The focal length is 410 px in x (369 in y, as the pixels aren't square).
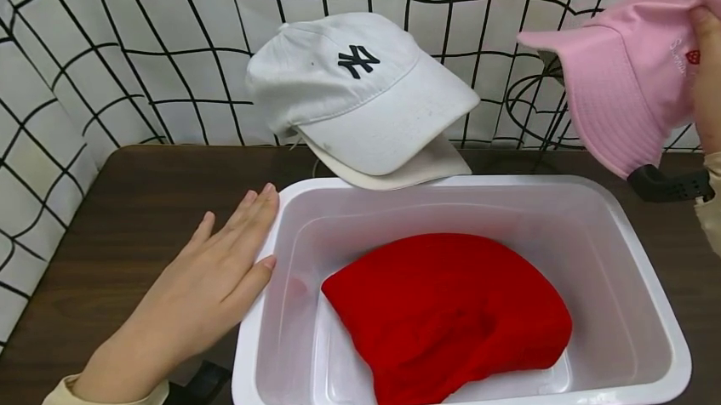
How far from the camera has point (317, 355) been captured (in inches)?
18.88

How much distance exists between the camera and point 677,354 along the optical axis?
0.289m

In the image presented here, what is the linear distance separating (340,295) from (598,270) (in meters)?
0.277

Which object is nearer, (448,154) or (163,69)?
(448,154)

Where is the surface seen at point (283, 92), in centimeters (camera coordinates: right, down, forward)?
(-7.4, -11.9, 41.7)

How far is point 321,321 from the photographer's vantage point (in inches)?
19.69

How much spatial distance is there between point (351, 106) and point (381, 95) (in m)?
0.030

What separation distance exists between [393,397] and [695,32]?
44.1cm

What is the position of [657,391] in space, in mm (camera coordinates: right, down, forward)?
(214, 153, 278)

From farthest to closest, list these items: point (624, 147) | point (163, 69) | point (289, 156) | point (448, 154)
point (289, 156) → point (163, 69) → point (448, 154) → point (624, 147)

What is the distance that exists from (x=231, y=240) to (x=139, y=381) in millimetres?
112

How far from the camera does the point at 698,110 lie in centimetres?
28.2

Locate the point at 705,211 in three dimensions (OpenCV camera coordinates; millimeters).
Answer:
(272, 10, 287)

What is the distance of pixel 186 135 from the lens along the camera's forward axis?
67.0 centimetres

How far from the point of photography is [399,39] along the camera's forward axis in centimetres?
41.2

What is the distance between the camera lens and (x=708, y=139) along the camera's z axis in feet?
0.919

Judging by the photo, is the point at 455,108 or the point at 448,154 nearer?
the point at 455,108

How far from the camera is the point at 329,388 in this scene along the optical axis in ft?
1.494

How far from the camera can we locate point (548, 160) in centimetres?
55.2

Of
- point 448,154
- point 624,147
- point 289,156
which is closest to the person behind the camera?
point 624,147

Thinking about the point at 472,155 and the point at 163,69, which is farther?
the point at 472,155

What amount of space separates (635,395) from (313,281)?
332 millimetres

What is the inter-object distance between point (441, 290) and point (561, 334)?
13.3cm
